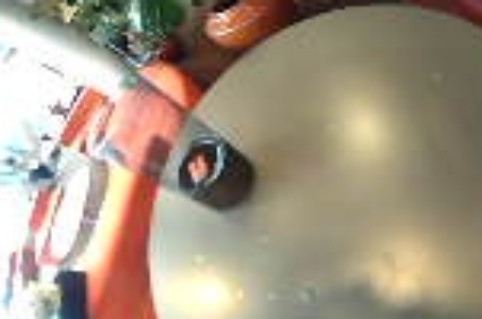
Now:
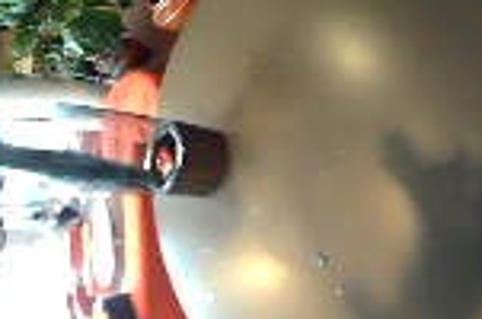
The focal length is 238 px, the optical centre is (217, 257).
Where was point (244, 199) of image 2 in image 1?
[253, 226]
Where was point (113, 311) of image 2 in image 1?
[65, 285]
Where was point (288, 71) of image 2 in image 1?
[330, 139]
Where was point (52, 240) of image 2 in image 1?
[17, 194]
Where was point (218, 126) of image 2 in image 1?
[250, 154]
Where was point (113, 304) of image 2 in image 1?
[66, 279]
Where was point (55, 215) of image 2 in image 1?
[29, 169]
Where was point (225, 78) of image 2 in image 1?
[271, 117]
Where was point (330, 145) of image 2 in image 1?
[343, 210]
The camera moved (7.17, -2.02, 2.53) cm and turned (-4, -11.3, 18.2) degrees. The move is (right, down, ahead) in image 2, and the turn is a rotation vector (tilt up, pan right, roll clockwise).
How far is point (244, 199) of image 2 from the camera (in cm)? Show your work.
Match in image 1: (253, 226)
Lens distortion: small
Corrected for the turn = (253, 226) rotated by (4, 11.3, -18.2) degrees = (288, 189)
Parallax in x = 288 - 244 = 44 px
Pixels from centre = 288 - 217 = 71 px
Depth = (focal length × move right - pixels from centre × move ahead) / parallax = (238 × 7.17 - 71 × 2.53) / 44 = (1706.46 - 179.63) / 44 = 1526.83 / 44 = 34.7 cm
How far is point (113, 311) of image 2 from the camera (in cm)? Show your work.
Match in image 1: (65, 285)
Lens distortion: too large to triangulate
Depth ≈ 106.0 cm
